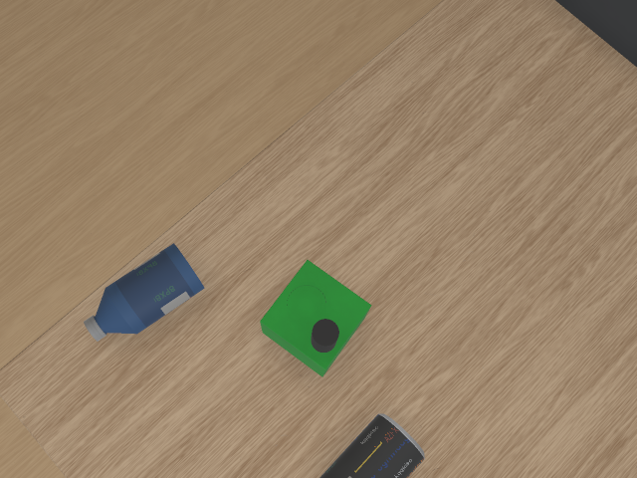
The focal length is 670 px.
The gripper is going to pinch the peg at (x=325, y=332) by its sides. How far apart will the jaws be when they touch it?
3.0 centimeters
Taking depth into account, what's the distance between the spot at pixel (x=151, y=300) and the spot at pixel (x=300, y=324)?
18.3 centimeters
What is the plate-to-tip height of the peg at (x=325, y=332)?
5.1 centimeters
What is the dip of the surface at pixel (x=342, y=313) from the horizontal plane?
0 degrees
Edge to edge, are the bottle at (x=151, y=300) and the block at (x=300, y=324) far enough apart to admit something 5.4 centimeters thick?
yes
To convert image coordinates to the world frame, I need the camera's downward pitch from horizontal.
72 degrees
